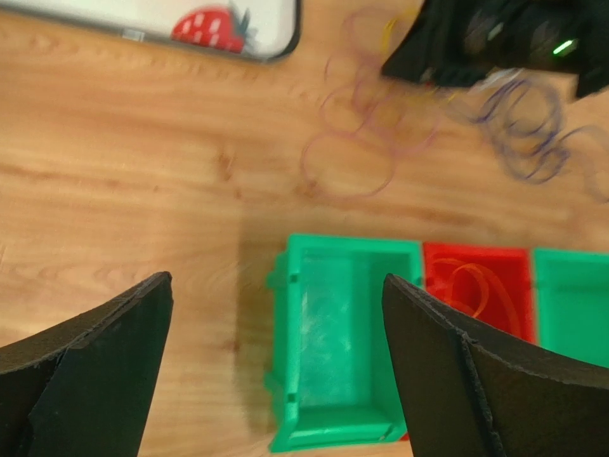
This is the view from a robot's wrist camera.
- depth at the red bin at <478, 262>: 0.400 metres
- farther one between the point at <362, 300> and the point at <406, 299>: The point at <362, 300>
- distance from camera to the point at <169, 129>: 0.385 metres
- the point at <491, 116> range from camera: 0.518 metres
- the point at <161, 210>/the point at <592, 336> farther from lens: The point at <592, 336>
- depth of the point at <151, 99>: 0.383 metres
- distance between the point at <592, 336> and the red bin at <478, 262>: 0.176 metres
